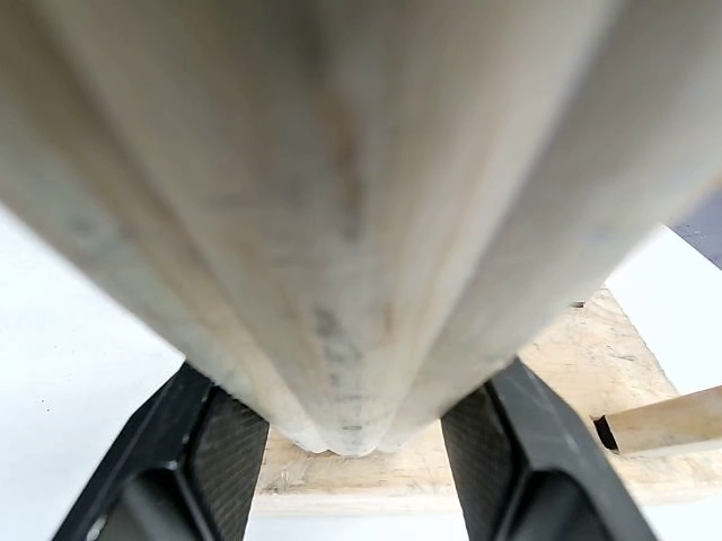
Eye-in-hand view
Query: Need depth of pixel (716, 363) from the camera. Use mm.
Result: 218 millimeters
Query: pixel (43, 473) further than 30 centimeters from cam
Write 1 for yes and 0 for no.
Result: 0
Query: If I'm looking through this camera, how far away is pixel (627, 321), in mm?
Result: 203 millimeters
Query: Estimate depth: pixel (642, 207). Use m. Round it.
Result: 0.04 meters
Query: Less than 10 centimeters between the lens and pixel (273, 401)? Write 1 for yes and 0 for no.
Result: 1
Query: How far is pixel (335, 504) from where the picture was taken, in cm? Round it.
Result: 11 centimeters
